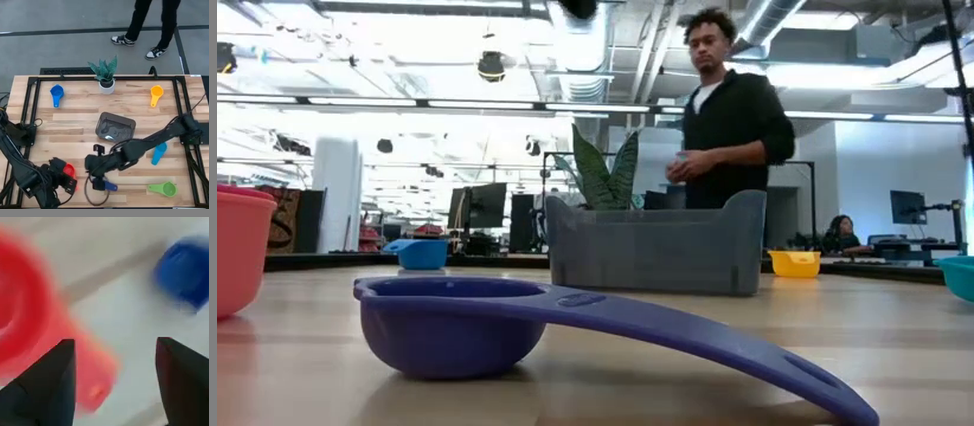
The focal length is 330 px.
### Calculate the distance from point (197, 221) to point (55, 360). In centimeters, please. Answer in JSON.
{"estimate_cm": 25}

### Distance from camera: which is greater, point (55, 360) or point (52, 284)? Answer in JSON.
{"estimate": "point (52, 284)"}

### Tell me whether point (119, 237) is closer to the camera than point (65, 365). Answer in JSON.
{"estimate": false}

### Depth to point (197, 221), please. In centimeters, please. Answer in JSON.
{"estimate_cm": 29}

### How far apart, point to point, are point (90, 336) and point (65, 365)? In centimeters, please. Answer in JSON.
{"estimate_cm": 18}

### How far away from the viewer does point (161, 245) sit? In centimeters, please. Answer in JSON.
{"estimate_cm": 28}

